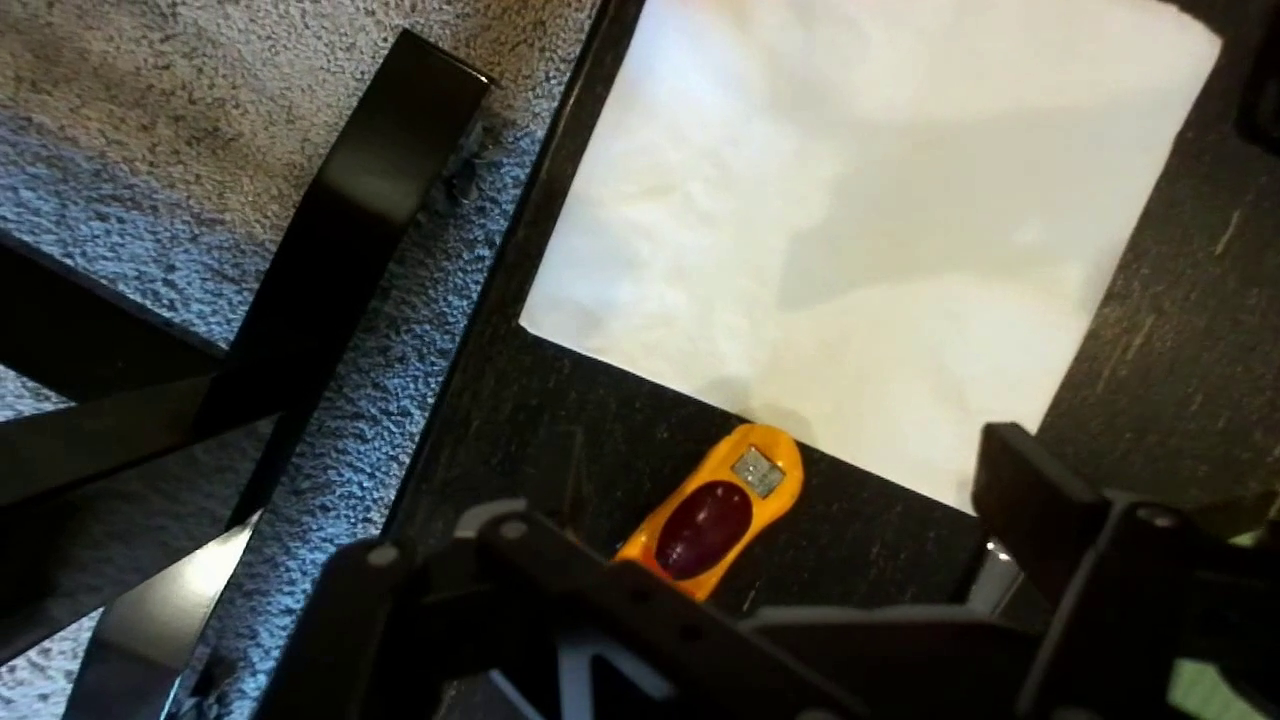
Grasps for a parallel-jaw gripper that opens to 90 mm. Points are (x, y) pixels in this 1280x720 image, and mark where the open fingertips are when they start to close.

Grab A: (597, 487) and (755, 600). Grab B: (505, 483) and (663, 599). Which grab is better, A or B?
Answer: A

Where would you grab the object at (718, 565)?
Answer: [[665, 442], [784, 546]]

